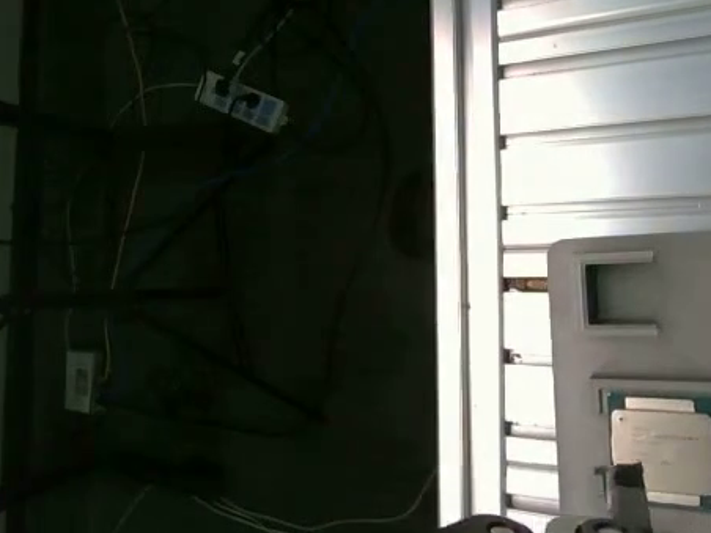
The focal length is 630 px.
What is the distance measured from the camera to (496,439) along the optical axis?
1.103ft

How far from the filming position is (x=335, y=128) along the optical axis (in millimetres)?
1184

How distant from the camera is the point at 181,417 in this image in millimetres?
1293

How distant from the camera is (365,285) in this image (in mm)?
1164

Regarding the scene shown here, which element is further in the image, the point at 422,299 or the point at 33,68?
the point at 33,68

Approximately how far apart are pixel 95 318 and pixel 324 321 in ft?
1.853

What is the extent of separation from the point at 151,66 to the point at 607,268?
1238 millimetres

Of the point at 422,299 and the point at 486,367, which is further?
the point at 422,299

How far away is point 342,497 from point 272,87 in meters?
0.803

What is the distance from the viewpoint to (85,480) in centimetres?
136.7

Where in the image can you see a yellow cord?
(140, 82)

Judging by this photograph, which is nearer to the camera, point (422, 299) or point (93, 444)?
point (422, 299)

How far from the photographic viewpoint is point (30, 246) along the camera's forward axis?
55.66 inches

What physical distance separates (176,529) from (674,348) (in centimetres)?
122.2

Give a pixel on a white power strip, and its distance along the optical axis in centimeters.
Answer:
(241, 101), 125.2 centimeters

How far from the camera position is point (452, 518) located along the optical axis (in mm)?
337

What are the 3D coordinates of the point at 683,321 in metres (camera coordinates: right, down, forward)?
(0.154, 0.026, 0.309)

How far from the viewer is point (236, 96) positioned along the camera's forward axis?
1255 millimetres

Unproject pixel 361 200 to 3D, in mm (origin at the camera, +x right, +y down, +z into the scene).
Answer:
(8, -123, 1168)
